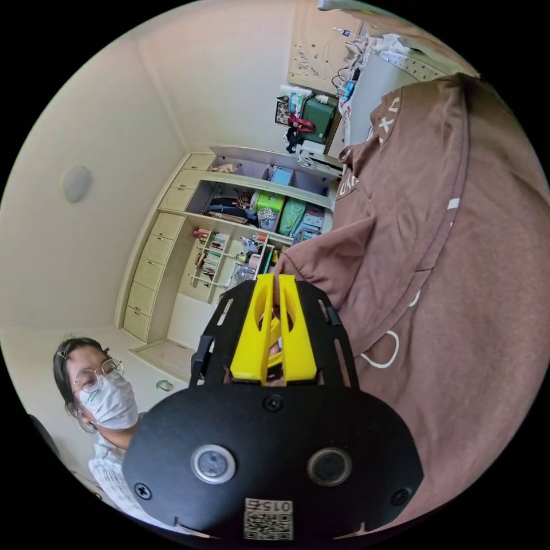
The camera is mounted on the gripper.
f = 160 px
is pixel (259,189) behind pixel (177,274) depth-wise
Return a boolean. Answer: false
Check which of pixel (243,214) and pixel (195,299) is farther from the camera. Answer: pixel (195,299)
Which is farther away in this picture, pixel (159,263) or pixel (181,299)? Answer: pixel (181,299)
Camera distance of pixel (214,334)? Use m. Digits only. Answer: 0.07
